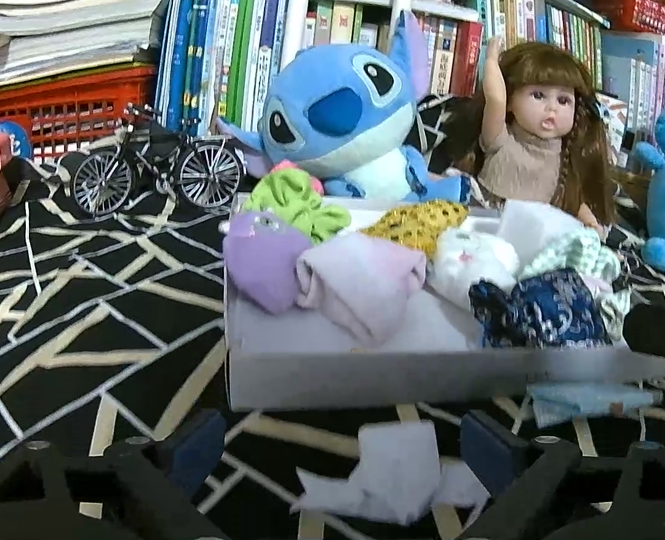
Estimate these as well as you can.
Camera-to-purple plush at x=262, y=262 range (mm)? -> ~258 mm
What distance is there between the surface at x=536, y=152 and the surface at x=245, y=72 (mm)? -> ~321 mm
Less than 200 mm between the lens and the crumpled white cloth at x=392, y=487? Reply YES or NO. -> YES
